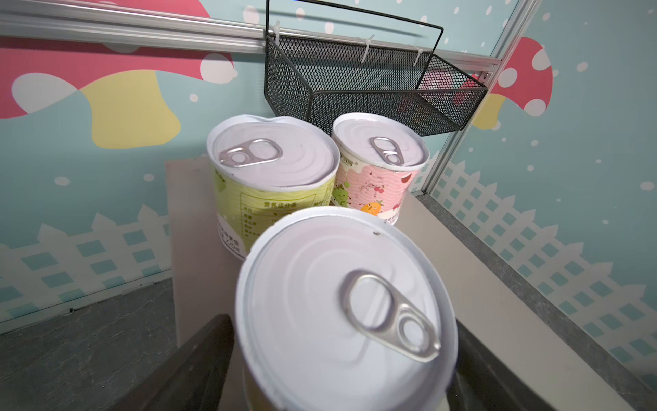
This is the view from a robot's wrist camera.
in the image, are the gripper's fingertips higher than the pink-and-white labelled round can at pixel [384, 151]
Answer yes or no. No
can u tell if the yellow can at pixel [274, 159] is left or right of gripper Left
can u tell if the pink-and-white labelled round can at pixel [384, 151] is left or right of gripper Right
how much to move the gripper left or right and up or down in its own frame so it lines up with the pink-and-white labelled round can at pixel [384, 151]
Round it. Right: 0.04 m and up: 0.04 m
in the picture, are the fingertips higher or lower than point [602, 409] Higher
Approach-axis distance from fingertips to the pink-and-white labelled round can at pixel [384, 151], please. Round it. Roughly 0.10 m
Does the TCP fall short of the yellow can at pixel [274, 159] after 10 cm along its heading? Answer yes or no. No
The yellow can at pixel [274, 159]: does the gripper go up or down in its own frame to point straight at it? Up
